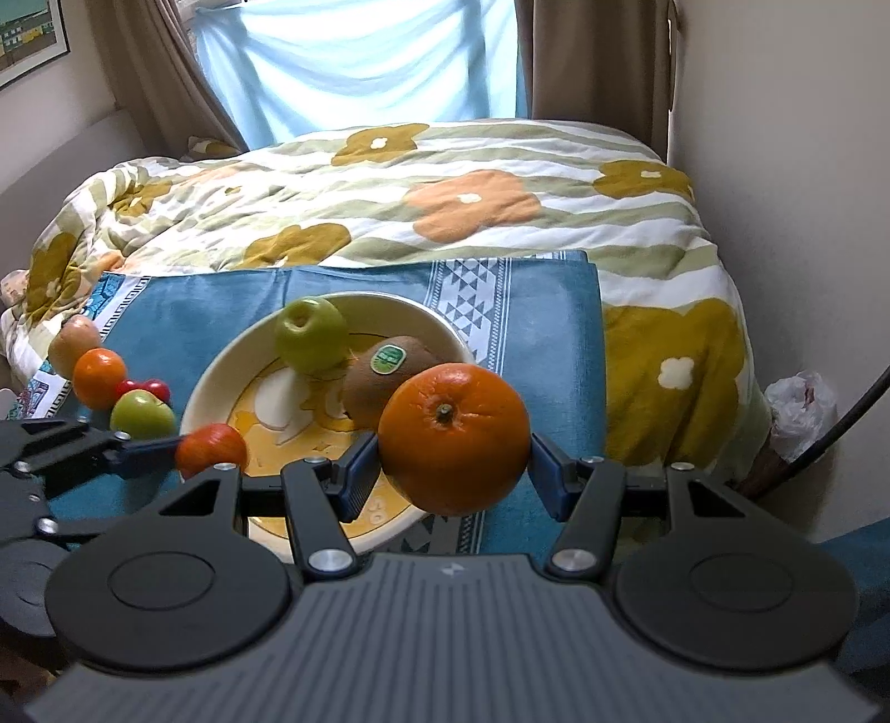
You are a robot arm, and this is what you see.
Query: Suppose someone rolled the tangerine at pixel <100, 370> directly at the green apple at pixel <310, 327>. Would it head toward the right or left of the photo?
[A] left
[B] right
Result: B
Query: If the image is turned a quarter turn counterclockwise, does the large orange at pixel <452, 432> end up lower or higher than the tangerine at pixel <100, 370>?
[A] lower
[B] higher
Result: B
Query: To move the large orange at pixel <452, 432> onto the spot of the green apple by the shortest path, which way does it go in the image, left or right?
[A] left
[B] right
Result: A
